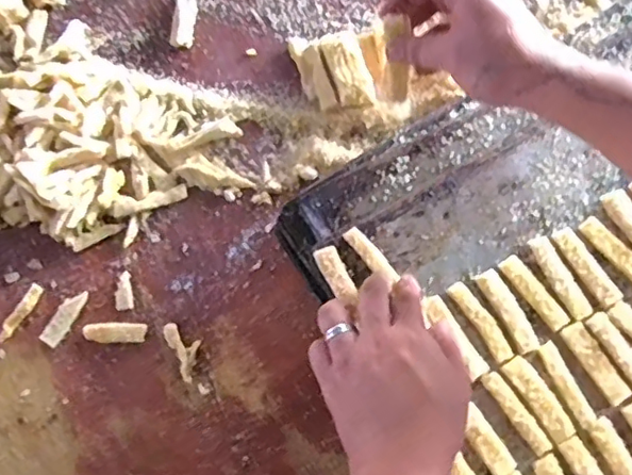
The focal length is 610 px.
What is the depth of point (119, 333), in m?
0.56
